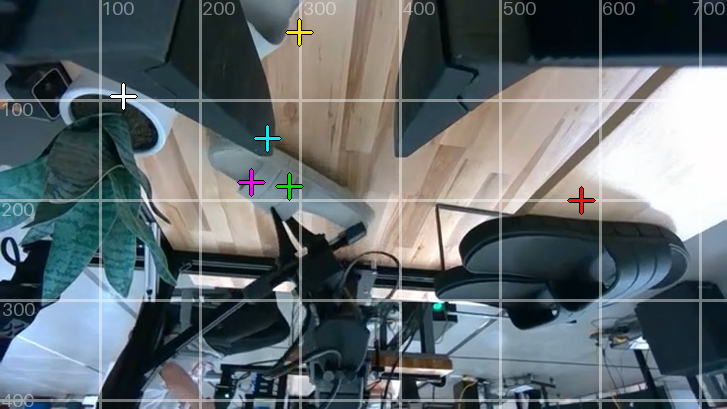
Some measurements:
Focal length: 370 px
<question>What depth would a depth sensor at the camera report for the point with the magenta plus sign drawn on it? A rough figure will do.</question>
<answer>The point with the magenta plus sign drawn on it sits about 48 centimeters away.</answer>
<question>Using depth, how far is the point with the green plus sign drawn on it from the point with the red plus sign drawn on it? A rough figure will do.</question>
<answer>About 34 centimeters.</answer>
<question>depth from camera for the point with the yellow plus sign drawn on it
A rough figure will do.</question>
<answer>The depth is 38 centimeters.</answer>
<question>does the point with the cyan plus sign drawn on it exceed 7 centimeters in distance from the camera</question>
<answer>yes</answer>
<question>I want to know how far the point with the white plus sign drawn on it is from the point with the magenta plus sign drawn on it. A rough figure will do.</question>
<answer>Estimated: 17 centimeters.</answer>
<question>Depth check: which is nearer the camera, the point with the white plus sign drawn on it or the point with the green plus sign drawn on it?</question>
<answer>The point with the white plus sign drawn on it is closer.</answer>
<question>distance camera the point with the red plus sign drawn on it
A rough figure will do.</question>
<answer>Roughly 35 centimeters.</answer>
